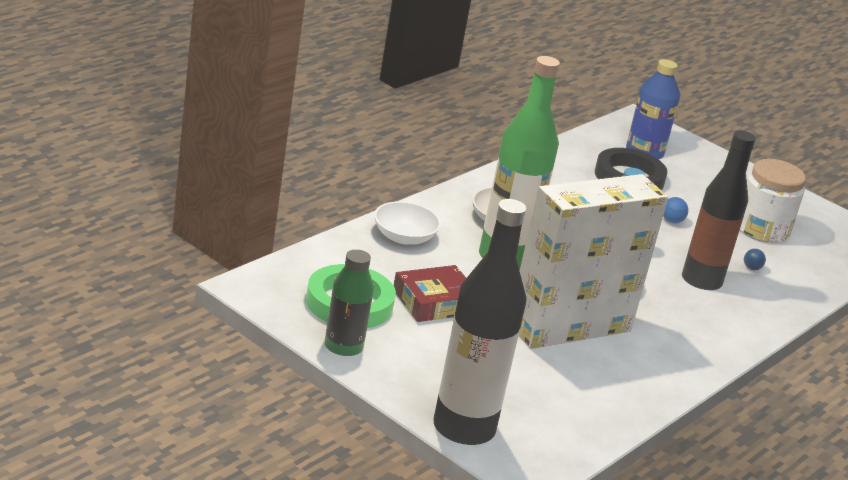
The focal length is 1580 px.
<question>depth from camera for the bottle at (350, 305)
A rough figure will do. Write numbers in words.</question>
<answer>One hundred ninety centimetres</answer>
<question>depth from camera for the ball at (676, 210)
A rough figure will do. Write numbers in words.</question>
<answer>Two hundred thirty-four centimetres</answer>
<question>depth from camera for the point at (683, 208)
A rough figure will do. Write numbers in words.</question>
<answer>Two hundred thirty-five centimetres</answer>
